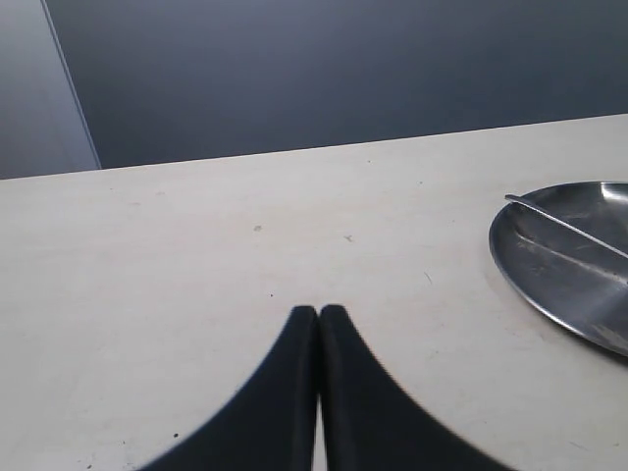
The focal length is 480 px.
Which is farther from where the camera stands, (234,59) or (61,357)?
(234,59)

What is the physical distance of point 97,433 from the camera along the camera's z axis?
318mm

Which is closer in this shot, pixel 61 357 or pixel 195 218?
pixel 61 357

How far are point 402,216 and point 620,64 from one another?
843 millimetres

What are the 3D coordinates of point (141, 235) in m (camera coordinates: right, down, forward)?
(-0.186, 0.023, 0.529)

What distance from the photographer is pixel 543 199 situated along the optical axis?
0.498m

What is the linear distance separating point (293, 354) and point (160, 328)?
33.7 cm

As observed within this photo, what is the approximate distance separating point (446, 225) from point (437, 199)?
5.5 cm

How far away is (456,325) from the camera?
0.376m

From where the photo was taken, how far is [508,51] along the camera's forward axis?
103.9 centimetres

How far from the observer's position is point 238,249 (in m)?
0.490

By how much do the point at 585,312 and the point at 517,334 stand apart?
0.058m

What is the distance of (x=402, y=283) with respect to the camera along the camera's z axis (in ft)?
1.393

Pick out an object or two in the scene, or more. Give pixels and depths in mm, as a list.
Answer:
- plate (549, 266): 423 mm

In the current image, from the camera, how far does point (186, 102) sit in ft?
3.454

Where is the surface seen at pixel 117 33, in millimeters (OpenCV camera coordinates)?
(-386, -356, 966)

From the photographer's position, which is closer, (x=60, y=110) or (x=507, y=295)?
(x=507, y=295)

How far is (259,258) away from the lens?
474mm
